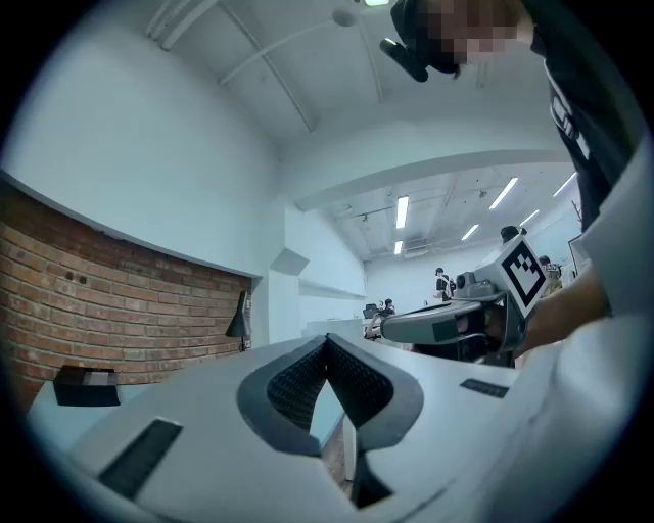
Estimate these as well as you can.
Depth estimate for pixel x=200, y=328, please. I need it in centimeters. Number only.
70.8
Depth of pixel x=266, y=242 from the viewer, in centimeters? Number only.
120.4
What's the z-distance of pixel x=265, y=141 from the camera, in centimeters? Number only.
141.3
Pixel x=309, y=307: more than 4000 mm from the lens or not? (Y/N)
N
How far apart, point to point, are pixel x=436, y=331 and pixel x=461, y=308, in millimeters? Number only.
32
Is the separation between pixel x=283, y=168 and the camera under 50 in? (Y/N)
N
